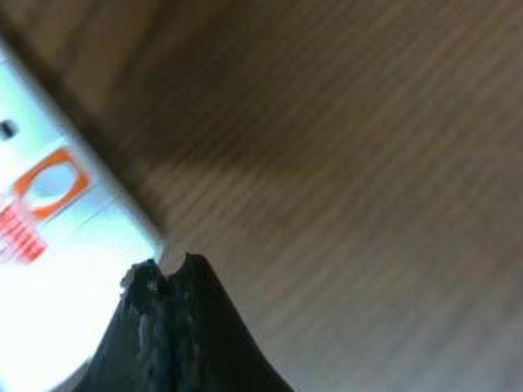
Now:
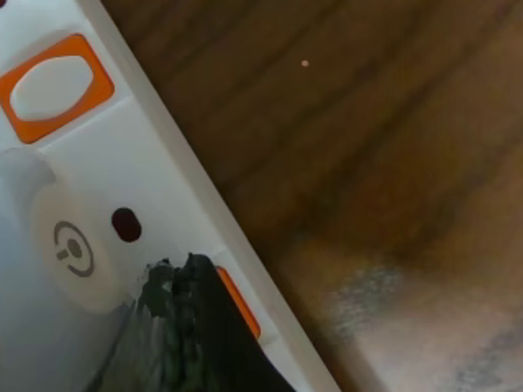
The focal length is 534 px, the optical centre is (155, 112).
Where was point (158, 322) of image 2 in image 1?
on the gripper
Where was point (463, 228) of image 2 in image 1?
[107, 4]
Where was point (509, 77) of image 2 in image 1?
out of view
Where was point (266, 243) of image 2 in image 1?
[14, 40]
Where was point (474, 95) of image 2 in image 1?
out of view
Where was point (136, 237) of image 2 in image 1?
out of view
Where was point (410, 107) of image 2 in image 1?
out of view
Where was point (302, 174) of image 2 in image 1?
out of view
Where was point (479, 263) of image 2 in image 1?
[117, 20]
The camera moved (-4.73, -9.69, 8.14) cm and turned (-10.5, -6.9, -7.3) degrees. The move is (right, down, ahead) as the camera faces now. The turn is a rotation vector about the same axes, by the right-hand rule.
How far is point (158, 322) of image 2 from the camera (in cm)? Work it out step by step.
Same point in image 1: it moves with the camera, so can't triangulate
Depth by eye ≈ 7.2 cm
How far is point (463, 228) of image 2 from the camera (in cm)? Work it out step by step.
Same point in image 1: (107, 4)
Lens distortion: small
Corrected for the turn = (107, 4) rotated by (10.5, 6.9, 7.3) degrees = (192, -104)
Shift in y = -104 - 228 = -332 px
Pixels from centre = -104 - 112 = -216 px
Depth = (focal length × move down - pixels from centre × move ahead) / shift = (534 × (-9.69) - (-216) × 8.14) / (-332) = (-5174.46 - (-1758.24)) / (-332) = -3416.22 / (-332) = 10.3 cm
